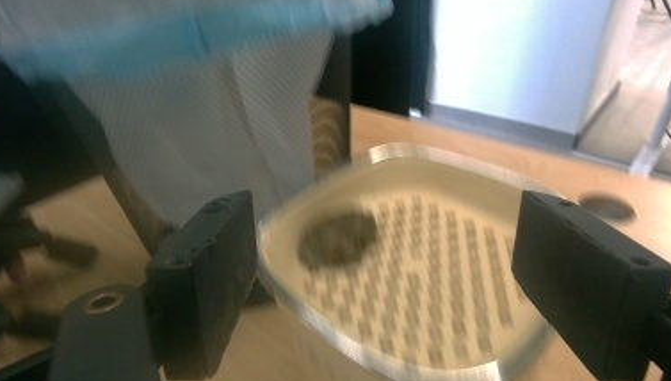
**Is the point at 91,250 farther from the camera than the point at 31,29? Answer yes or no.**
Yes.

**Between the point at 91,250 and the point at 118,56, how far is it (cm)?**
Roughly 27.2 cm.

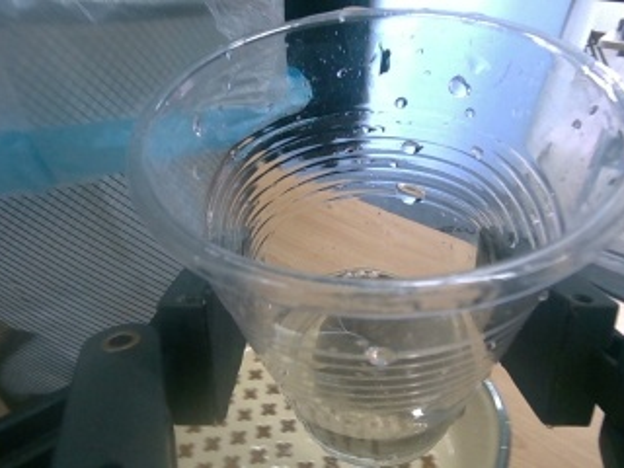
**Between the point at 84,172 and the point at 55,213, how far is it (cm)?**
Roughly 6.8 cm.

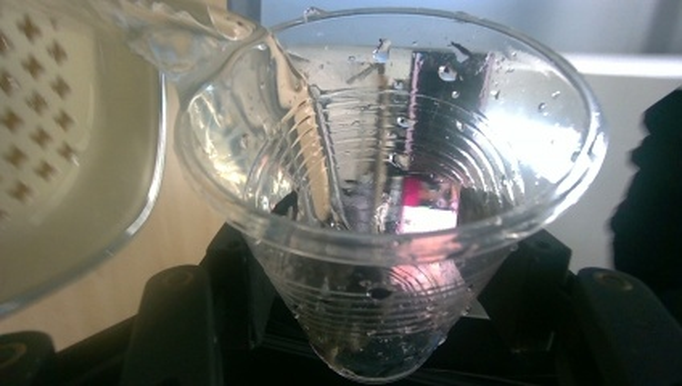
**Between the point at 73,20 and the point at 100,193, how far is it (cm)?**
Roughly 6.8 cm.

